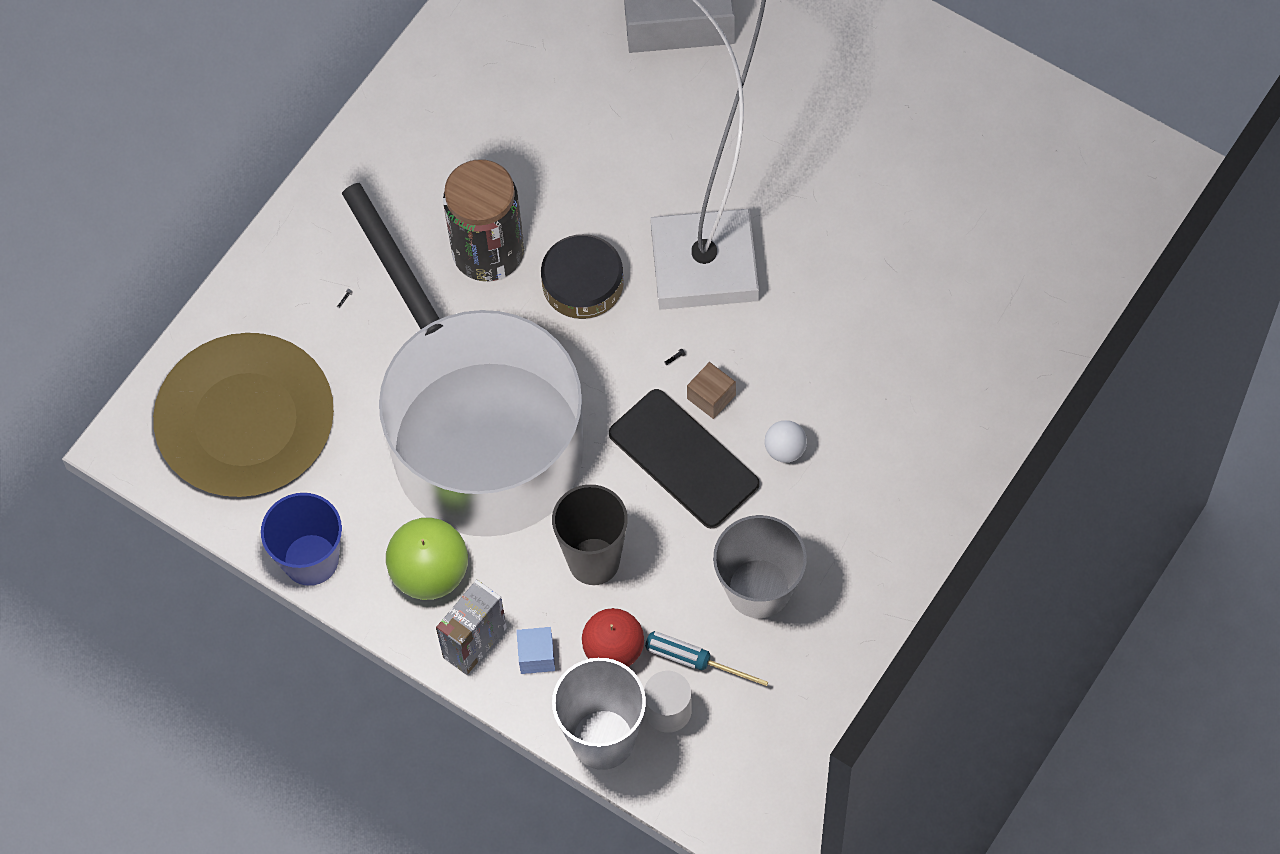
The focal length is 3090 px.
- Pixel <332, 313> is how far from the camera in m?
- Maybe 3.22 metres.
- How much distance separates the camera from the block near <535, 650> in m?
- Close to 3.02 metres.
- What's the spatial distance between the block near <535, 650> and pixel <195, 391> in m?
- Estimated: 0.46 metres.
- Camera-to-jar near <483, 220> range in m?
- Somewhere near 3.11 metres.
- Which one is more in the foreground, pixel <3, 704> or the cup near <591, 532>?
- The cup near <591, 532>, I think.
